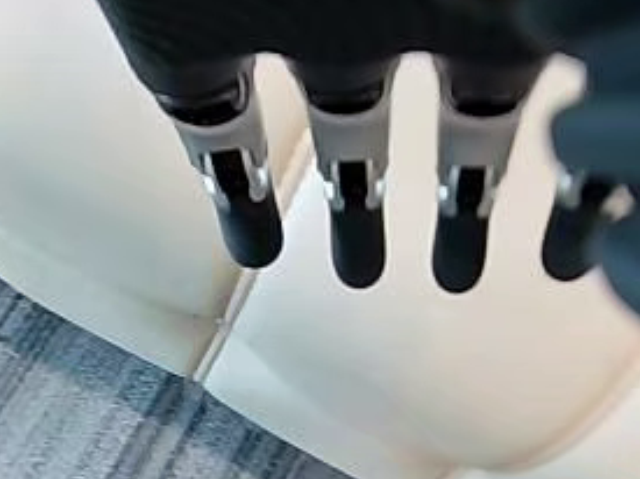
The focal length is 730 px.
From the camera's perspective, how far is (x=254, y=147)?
0.508 feet

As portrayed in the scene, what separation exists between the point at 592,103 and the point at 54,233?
349 mm

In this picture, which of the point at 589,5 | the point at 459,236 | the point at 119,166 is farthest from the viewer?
the point at 119,166

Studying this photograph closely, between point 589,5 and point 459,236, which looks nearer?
point 589,5

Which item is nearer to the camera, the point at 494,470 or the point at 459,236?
the point at 459,236

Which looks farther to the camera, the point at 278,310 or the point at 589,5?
the point at 278,310

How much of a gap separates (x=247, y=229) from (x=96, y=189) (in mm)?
204

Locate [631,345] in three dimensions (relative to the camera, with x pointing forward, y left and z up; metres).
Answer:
(0.360, -0.163, -0.053)

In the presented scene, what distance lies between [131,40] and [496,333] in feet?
0.944

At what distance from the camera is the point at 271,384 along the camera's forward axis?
0.429 m

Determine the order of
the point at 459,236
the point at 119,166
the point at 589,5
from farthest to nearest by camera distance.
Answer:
the point at 119,166 > the point at 459,236 > the point at 589,5

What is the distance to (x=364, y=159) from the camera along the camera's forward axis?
0.171 meters

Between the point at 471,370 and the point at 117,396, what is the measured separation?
1.343 ft

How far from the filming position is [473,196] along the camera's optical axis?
0.151 metres

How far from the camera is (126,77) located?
0.354 meters

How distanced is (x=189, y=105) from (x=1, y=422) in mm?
604

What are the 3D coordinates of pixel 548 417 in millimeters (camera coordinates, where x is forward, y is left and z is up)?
(363, -119, -93)

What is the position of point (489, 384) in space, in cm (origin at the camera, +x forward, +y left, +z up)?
(36.3, -8.6, -7.4)

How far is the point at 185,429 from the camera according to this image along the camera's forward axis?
67.2 centimetres

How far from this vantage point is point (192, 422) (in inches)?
26.59

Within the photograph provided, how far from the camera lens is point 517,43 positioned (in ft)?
0.274

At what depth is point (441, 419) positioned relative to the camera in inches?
14.97

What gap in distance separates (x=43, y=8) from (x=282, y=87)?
9.9cm
